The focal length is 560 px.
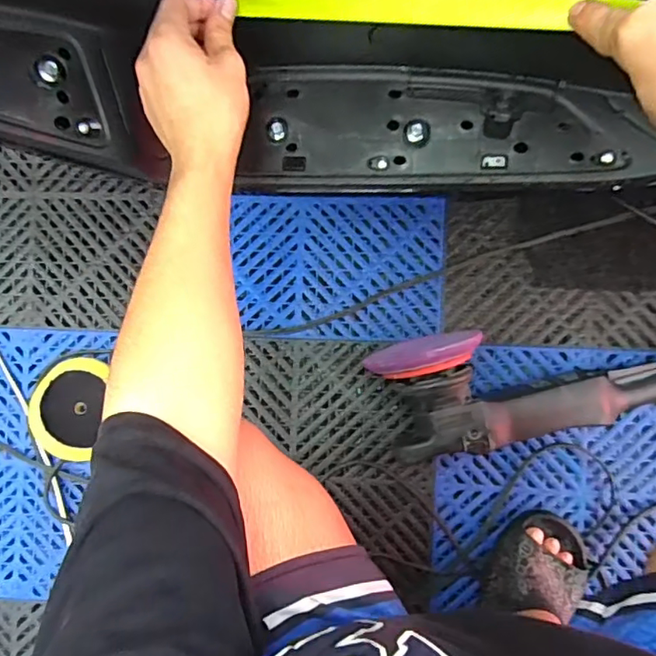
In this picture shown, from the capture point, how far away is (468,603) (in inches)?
30.12

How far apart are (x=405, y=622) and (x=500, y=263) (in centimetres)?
59.8

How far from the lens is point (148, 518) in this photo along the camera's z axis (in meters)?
0.27

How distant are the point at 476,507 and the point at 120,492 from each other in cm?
61.9

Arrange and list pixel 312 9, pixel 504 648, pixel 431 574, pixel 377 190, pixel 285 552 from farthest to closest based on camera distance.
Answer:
pixel 431 574
pixel 377 190
pixel 312 9
pixel 285 552
pixel 504 648

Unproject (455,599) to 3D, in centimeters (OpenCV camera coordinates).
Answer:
(17.6, 38.5, 76.5)

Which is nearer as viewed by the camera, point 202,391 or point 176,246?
point 202,391

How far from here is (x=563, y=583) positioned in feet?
2.39

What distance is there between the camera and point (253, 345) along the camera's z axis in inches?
31.41

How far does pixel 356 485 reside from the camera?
0.78m

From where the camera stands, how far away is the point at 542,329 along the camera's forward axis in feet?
2.70

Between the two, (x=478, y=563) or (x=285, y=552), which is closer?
(x=285, y=552)

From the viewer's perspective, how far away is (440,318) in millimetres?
810

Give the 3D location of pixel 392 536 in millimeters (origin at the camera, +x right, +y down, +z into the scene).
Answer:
(88, 301, 776)

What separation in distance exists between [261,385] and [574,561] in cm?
48.0

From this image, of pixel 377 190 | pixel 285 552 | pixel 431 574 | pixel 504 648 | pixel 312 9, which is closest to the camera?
pixel 504 648

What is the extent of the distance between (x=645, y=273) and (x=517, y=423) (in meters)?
0.27

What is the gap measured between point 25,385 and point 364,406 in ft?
1.64

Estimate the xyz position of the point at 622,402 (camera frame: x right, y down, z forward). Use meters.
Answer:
(0.370, 0.102, 0.751)

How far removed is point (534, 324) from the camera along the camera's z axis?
823mm

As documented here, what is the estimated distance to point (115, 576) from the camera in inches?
9.82

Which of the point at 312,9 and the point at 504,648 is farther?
the point at 312,9

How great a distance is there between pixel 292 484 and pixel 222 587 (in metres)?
0.15
